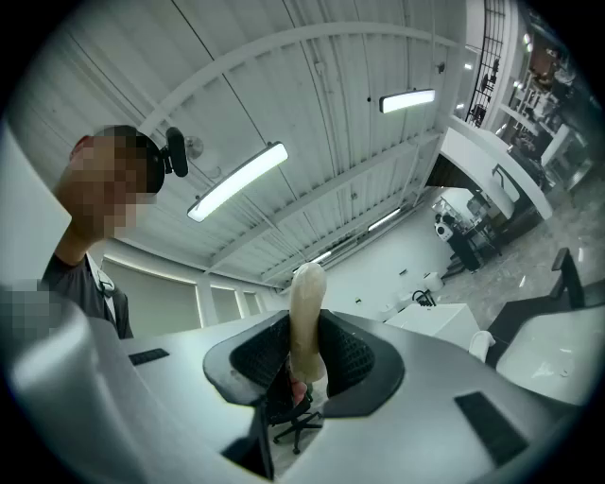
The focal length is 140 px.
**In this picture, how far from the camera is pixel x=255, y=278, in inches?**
Around 140.8 inches

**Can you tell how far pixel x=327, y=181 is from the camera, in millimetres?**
Around 2185 millimetres

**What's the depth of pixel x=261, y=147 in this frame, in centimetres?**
Around 136.0 centimetres

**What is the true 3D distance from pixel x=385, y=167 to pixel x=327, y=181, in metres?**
Around 1.426 metres

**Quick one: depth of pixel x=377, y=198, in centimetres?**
Around 337.9 centimetres

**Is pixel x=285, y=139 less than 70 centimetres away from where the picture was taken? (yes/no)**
No

